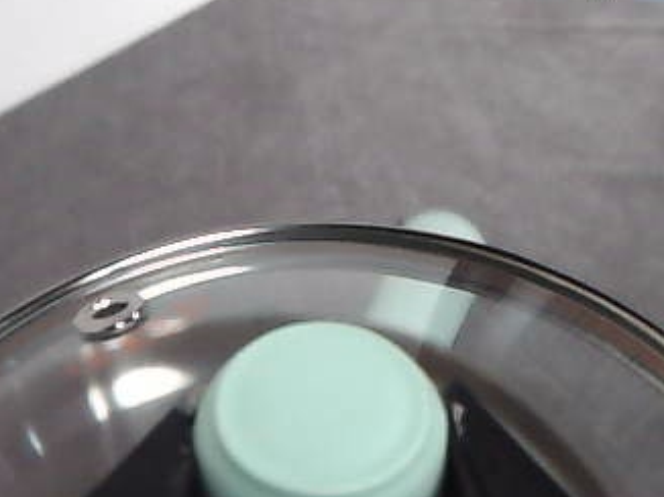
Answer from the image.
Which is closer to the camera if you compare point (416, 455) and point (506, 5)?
point (416, 455)

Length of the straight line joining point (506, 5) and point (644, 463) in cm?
about 63.6 cm

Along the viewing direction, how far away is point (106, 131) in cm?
about 59.8 cm

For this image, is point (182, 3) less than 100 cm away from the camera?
yes

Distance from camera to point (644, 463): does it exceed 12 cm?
yes

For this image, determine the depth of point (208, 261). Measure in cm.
about 18.6 cm

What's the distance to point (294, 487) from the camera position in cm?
about 10.1 cm

